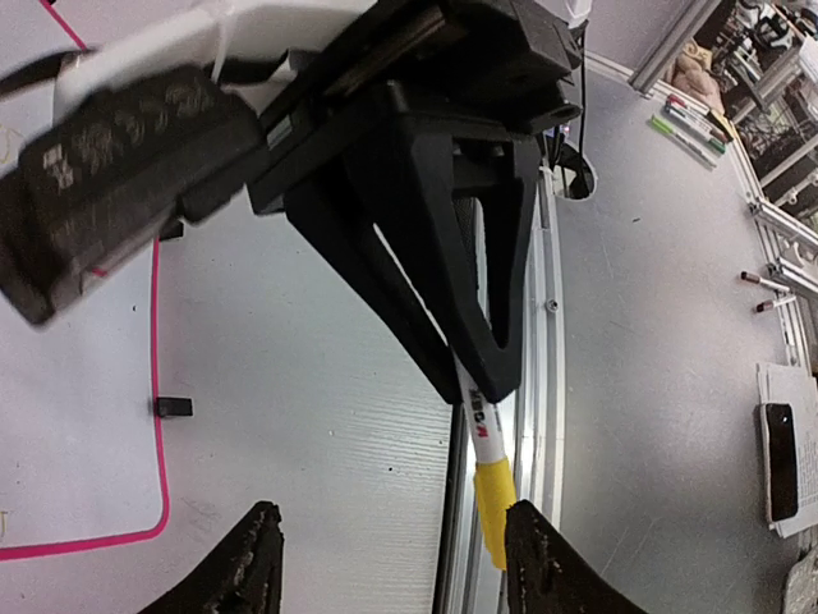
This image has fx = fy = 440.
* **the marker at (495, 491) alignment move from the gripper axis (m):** 0.030 to the right; 0.021 down
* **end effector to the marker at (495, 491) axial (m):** 0.024
